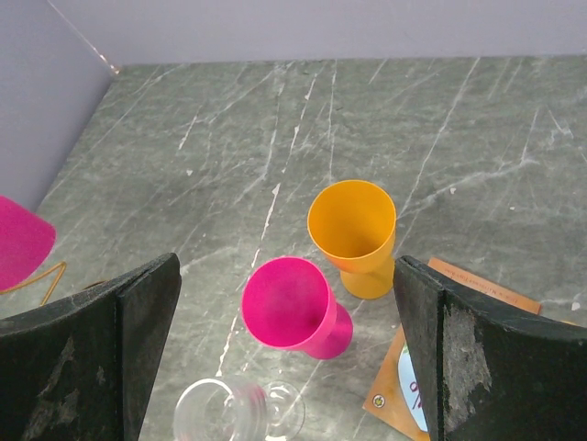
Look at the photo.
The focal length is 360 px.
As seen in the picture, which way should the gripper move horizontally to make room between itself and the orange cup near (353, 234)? Left.
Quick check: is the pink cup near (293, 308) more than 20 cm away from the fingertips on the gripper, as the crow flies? Yes.
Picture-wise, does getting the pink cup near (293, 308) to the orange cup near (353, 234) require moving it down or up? Up.
